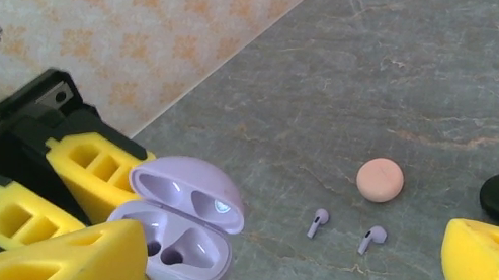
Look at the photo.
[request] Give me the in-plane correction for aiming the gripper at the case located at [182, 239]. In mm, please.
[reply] 40 to the left / 38 down
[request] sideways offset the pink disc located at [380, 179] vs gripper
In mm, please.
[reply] 91 to the right
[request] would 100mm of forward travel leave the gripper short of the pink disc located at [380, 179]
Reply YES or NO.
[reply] YES
